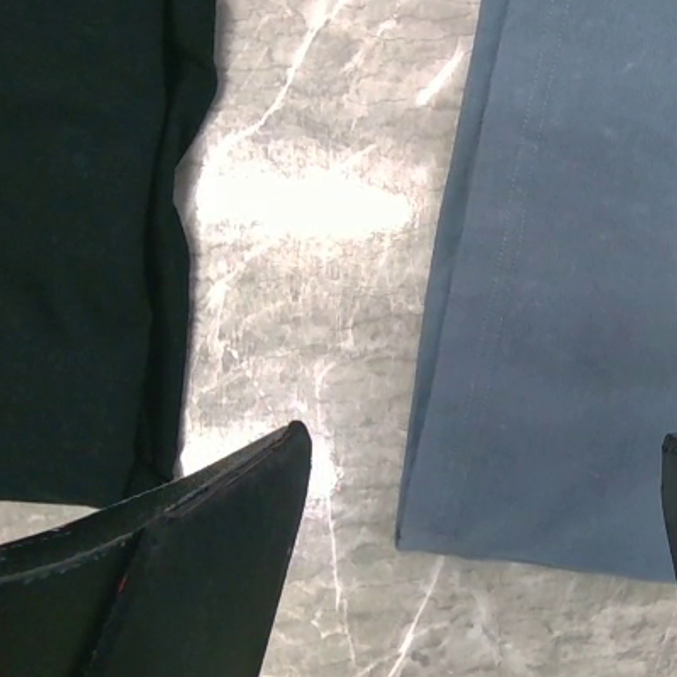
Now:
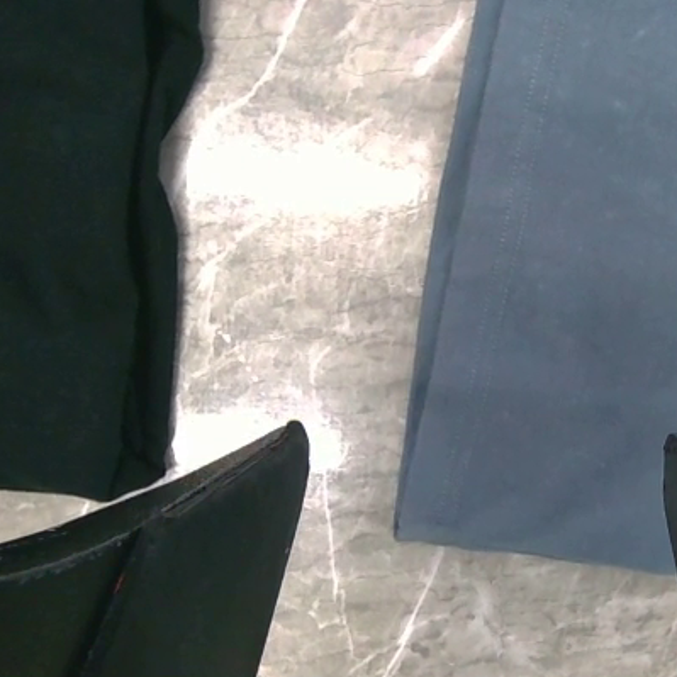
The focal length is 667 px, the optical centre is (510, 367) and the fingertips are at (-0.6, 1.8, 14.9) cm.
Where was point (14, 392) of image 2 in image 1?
[32, 406]
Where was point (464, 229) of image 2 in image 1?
[463, 250]
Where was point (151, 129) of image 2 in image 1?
[167, 155]
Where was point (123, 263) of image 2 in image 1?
[138, 282]
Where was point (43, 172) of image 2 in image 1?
[65, 195]
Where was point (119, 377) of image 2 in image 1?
[133, 391]
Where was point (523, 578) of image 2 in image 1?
[520, 587]
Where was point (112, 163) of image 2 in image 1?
[131, 187]
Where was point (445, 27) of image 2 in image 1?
[445, 60]
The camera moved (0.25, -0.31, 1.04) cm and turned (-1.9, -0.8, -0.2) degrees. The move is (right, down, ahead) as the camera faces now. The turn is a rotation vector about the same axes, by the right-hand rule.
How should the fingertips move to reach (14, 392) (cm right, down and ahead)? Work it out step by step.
Same point in image 1: (32, 406)
Lens distortion: small
Corrected for the turn = (32, 406) rotated by (1.9, 0.8, 0.2) degrees = (46, 382)
Parallax in x = 46 - 14 = 32 px
Pixels from centre = 46 - 510 = -464 px
Depth = (focal length * move right - pixels from centre * move ahead) / parallax = (667 * 0.25 - (-464) * 1.04) / 32 = (166.75 - (-482.56)) / 32 = 649.31 / 32 = 20.3 cm
Right of the camera ≈ -15.3 cm
Down from the camera ≈ 0.8 cm
From the fingertips = (right, down, depth) - fingertips = (-15.3, 0.8, 20.3) - (-0.6, 1.8, 14.9) = (-14.7, -1.0, 5.4) cm
Would closing now pinch that exact spot? no
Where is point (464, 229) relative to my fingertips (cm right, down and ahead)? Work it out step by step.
Same point in image 1: (463, 250)
Lens distortion: small
Corrected for the turn = (463, 250) rotated by (1.9, 0.8, 0.2) degrees = (473, 227)
Parallax in x = 473 - 464 = 9 px, too small to triangulate
Estimated depth ≈ 24.2 cm
Right of the camera = (x - centre x) * depth / focal length = (464 - 510) * 24.2 / 667 = -1.7 cm
Down from the camera = (y - centre y) * depth / focal length = (229 - 367) * 24.2 / 667 = -5.0 cm
From the fingertips = (right, down, depth) - fingertips = (-1.7, -5.0, 24.2) - (-0.6, 1.8, 14.9) = (-1.1, -6.8, 9.3) cm
Would closing now pinch that exact spot? no
